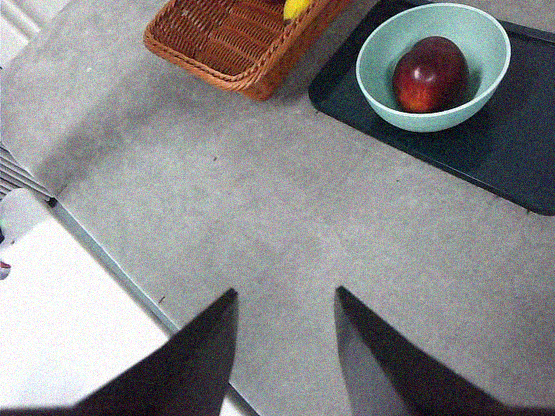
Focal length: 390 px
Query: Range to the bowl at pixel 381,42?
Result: 368 mm
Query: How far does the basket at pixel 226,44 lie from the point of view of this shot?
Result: 492 mm
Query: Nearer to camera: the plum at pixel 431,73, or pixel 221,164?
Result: the plum at pixel 431,73
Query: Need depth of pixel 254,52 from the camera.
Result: 471 mm
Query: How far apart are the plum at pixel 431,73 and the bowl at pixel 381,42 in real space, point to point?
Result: 72 mm
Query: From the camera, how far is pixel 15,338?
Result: 410 mm
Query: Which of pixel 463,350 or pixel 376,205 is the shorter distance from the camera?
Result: pixel 463,350
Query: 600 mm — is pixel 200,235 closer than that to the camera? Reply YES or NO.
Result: YES
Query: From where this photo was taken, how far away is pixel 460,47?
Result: 358 mm
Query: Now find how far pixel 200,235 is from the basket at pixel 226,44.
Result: 252 mm
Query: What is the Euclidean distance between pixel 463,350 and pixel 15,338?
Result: 431 mm
